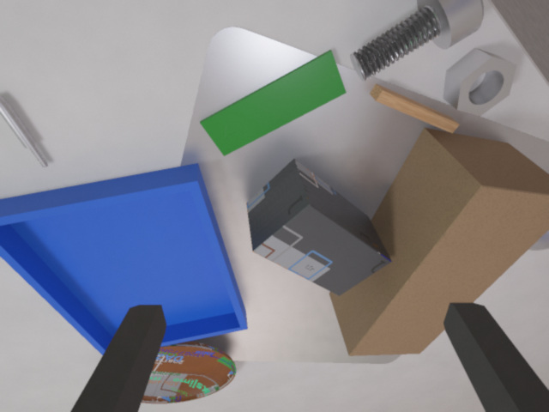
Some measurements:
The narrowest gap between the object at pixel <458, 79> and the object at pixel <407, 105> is 1.0 cm.
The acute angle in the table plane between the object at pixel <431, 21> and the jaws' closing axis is 30°.
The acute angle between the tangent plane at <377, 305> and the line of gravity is 0°.
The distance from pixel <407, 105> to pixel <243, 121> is 12.0 cm.
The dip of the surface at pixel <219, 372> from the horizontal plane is 25°.
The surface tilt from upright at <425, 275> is 90°.
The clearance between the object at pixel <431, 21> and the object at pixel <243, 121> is 1.1 cm.
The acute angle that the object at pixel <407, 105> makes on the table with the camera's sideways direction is 24°.
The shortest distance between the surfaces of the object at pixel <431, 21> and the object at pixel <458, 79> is 2.8 cm.
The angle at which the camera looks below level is 48°.
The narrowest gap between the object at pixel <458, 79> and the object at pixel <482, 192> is 2.4 cm.
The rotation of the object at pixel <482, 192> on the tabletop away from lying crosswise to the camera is 76°.
